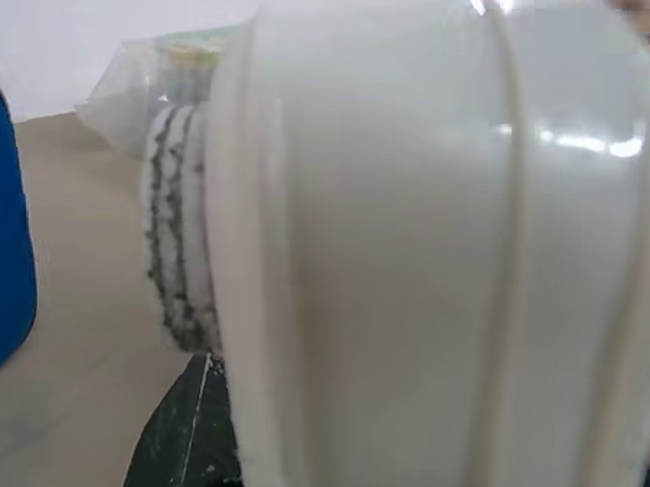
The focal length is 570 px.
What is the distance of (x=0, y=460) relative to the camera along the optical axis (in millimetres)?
280

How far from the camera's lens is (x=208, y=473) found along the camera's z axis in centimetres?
6.2

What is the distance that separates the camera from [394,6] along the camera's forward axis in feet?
0.221

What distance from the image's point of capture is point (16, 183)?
0.294 m
